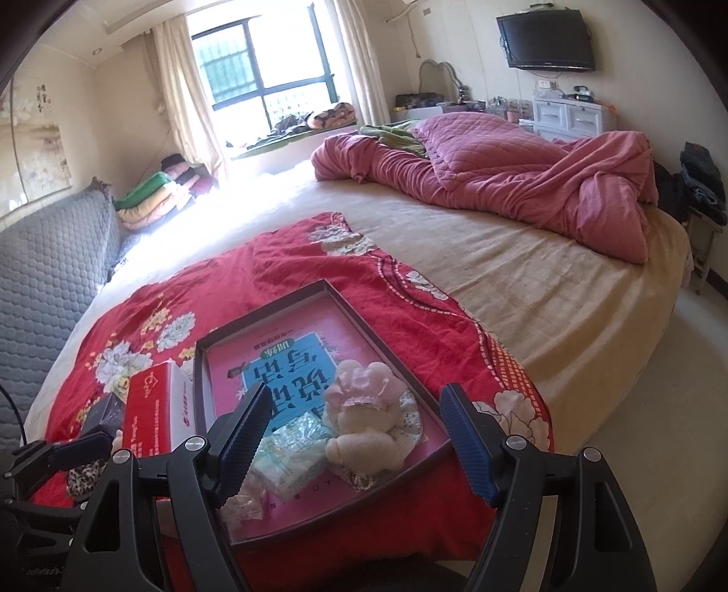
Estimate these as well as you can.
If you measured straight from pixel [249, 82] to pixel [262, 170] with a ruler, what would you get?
Somewhere around 1.4 metres.
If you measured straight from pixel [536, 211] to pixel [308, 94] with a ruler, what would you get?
Somewhere around 3.6 metres.
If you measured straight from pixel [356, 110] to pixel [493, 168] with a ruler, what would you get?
Somewhere around 2.7 metres.
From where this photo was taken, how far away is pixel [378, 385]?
It's 0.2 metres away.
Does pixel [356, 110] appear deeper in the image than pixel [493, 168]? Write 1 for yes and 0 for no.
1
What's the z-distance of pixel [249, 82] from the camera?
Looks like 2.4 metres.
